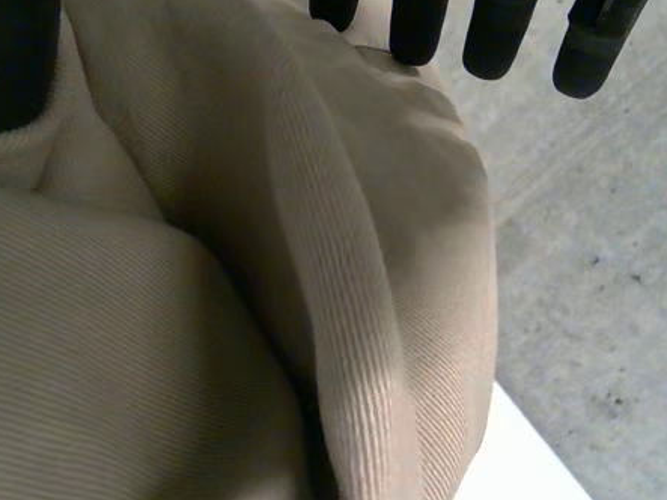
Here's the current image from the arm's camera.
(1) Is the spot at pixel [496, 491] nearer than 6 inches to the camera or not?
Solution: no
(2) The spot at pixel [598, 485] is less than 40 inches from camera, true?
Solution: yes
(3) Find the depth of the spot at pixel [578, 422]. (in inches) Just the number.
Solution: 22.5
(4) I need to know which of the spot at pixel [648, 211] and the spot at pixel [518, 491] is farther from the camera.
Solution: spot at pixel [648, 211]
